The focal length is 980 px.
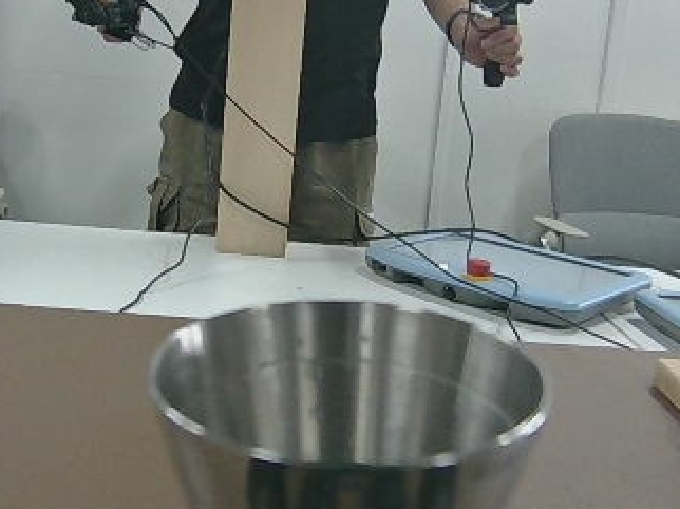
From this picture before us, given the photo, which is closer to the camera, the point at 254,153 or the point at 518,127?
the point at 254,153

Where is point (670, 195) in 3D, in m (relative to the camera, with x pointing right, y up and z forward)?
(0.831, 0.152, 2.554)

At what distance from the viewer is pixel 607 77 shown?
2621 mm

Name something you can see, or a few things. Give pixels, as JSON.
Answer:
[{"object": "person", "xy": [351, 28]}]

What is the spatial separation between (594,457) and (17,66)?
2203mm

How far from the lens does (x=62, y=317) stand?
661 millimetres

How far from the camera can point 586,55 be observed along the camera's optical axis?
2610mm

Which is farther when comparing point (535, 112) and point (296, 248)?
point (535, 112)

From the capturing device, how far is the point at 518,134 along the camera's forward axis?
8.662 ft

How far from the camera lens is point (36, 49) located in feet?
7.974

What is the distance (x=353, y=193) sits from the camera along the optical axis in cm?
172.4

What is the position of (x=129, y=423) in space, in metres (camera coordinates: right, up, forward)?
(-0.110, -0.088, 0.513)

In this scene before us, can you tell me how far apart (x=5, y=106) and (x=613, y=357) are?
209.3 cm

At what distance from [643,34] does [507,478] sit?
2.549 metres

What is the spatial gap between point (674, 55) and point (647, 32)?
0.100 m

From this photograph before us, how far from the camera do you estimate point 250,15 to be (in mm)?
1224

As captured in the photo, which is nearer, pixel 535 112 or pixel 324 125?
pixel 324 125

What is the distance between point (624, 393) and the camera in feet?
2.087
